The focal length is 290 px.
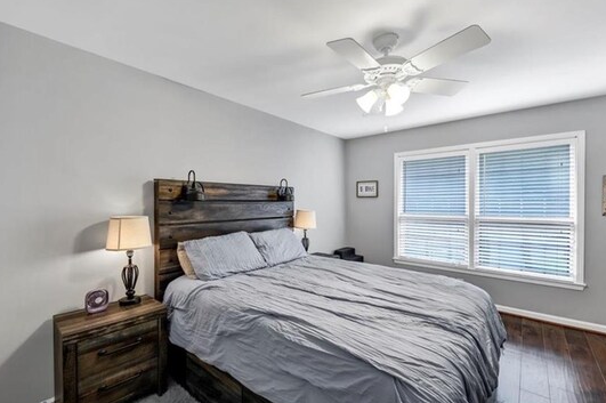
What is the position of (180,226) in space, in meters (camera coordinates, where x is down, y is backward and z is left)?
(0.23, -2.68, 1.14)

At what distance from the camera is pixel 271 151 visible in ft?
12.1

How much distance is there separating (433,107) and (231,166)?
2.44m

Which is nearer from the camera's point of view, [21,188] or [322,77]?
[21,188]

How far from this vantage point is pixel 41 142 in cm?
196

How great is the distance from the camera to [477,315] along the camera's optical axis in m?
1.82

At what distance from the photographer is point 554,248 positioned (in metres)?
3.35

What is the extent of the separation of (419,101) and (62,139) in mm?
3282

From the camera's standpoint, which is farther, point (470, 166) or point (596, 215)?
point (470, 166)

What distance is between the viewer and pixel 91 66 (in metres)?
2.20

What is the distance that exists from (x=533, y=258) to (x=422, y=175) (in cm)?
166

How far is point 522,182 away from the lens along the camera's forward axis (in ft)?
11.6

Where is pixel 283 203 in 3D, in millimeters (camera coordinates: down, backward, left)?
(28, -3754, 257)

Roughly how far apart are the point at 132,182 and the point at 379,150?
355 cm

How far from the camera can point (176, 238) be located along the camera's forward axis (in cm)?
264

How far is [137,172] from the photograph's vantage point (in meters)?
2.44

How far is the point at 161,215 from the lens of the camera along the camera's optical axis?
8.35 ft

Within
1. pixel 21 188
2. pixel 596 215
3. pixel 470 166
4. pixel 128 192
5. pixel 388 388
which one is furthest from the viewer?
pixel 470 166

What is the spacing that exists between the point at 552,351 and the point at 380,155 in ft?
10.1

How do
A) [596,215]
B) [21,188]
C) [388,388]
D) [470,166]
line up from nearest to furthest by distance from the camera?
1. [388,388]
2. [21,188]
3. [596,215]
4. [470,166]

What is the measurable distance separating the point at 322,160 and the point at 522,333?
3211 millimetres

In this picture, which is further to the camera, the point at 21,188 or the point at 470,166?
the point at 470,166

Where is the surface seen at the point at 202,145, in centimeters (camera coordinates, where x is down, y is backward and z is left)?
(-57, -293, 102)
